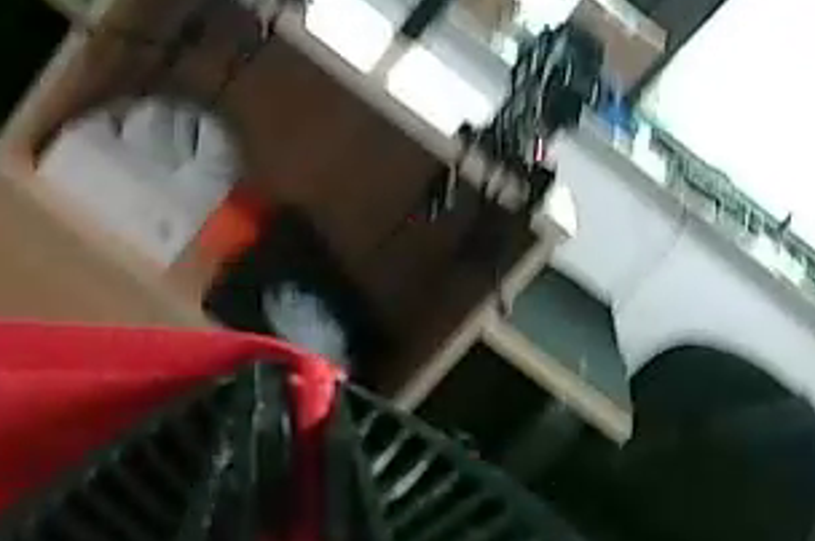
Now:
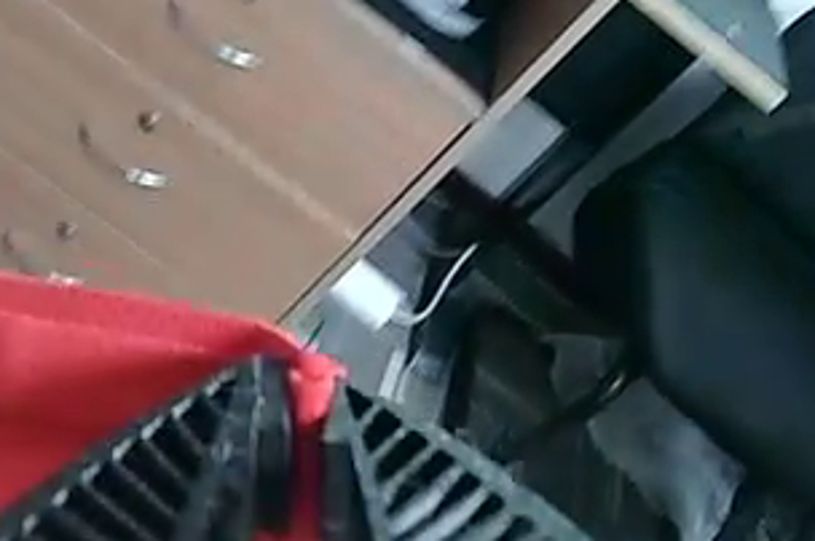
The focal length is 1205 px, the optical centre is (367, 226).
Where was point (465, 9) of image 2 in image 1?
[341, 352]
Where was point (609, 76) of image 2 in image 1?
[479, 412]
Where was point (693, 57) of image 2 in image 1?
[547, 394]
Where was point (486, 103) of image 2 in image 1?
hidden
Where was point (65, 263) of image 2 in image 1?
out of view
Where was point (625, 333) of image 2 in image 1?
out of view
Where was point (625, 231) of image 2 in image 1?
out of view
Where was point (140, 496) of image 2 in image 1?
on the gripper
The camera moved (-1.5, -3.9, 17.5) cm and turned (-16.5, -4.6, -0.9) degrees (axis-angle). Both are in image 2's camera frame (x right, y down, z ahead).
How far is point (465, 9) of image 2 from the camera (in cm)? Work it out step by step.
Same point in image 1: (341, 352)
Lens distortion: small
Corrected for the turn = (341, 352) rotated by (16.5, 4.6, 0.9) degrees = (440, 2)
Shift in x = 440 − 465 = -25 px
Pixels from centre = 440 − 367 = 73 px
Depth = (focal length × move right − pixels from centre × move ahead) / shift = (1205 × (-1.5) − 73 × 17.5) / (-25) = (-1807.5 − 1277.5) / (-25) = -3085 / (-25) = 123.4 cm
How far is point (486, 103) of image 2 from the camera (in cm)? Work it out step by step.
Same point in image 1: hidden, so can't triangulate
Depth ≈ 114.8 cm
